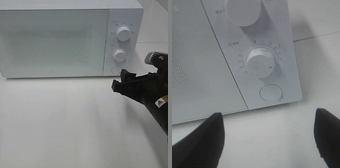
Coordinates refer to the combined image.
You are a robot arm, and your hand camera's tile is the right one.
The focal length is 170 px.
approach-axis distance from the jaw tips to the button at pixel <270, 93> = 0.146 m
jaws-to-timer knob at pixel <260, 63> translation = 0.004 m left, 0.010 m up and 0.114 m forward
left/right shift for the button at pixel <270, 93> = 0.011 m right
